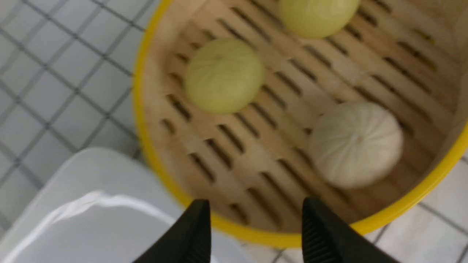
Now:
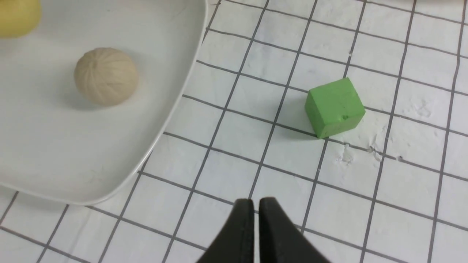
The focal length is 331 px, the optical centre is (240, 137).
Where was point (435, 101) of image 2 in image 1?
out of view
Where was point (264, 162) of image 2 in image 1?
out of view
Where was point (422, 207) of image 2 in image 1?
out of view
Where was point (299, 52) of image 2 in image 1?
out of view
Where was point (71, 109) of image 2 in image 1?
out of view
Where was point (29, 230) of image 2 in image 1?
out of view
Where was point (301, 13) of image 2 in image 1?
out of view
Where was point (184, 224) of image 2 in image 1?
out of view
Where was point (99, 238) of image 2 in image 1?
out of view
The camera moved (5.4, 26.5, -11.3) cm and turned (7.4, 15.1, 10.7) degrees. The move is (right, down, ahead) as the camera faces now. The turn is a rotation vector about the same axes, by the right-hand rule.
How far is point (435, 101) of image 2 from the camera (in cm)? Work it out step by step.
Same point in image 1: out of view, so can't triangulate
Estimated depth ≈ 30.0 cm
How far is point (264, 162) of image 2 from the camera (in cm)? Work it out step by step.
Same point in image 1: out of view, so can't triangulate
Estimated depth ≈ 28.8 cm
